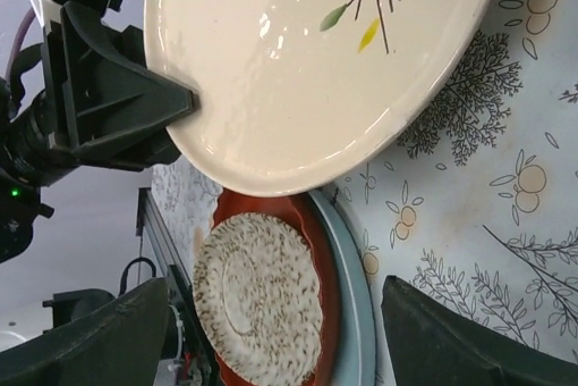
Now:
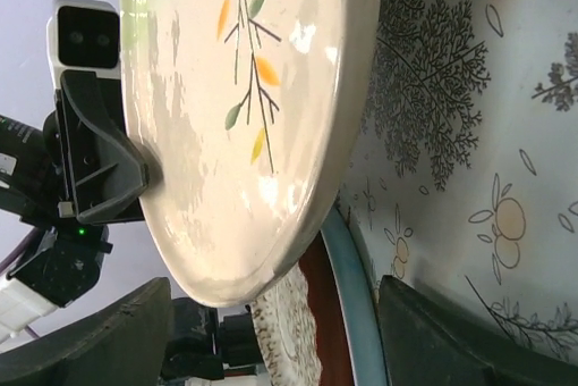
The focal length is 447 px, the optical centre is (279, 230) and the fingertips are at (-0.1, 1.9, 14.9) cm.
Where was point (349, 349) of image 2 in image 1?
[347, 297]
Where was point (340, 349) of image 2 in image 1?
[331, 303]
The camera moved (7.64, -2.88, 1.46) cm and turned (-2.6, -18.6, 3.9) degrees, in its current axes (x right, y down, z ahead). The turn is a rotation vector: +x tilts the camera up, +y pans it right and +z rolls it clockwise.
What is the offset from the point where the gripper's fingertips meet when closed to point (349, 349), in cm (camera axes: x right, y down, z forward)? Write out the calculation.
Match in image 1: (347, 297)
Lens distortion: small
Without the rotation = (347, 297) rotated by (2.6, 18.6, -3.9) degrees = (513, 272)
Parallax in x = 513 − 349 = 164 px
Pixels from centre = 513 − 279 = 234 px
Depth = (focal length × move right − pixels from centre × move ahead) ÷ parallax = (447 × 7.64 − 234 × 1.46) ÷ 164 = (3415.08 − 341.64) ÷ 164 = 3073.44 ÷ 164 = 18.7 cm
Right of the camera = (x − centre x) × depth ÷ focal length = (349 − 279) × 18.7 ÷ 447 = 2.9 cm
Down from the camera = (y − centre y) × depth ÷ focal length = (349 − 230) × 18.7 ÷ 447 = 5.0 cm
From the fingertips = (right, down, depth) − fingertips = (2.9, 5.0, 18.7) − (-0.1, 1.9, 14.9) = (3.0, 3.1, 3.8) cm
Between the fingers? no
